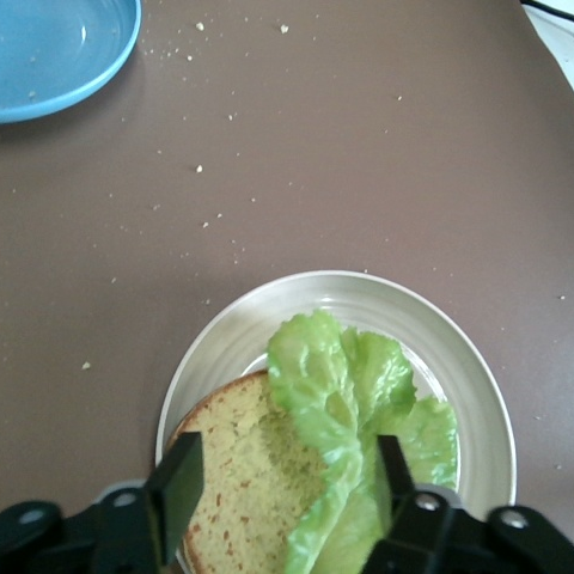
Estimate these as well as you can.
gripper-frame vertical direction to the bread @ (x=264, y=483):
down
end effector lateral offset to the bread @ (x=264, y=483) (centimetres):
left: 1.6
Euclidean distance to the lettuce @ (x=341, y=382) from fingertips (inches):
3.1
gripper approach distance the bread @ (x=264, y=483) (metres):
0.051
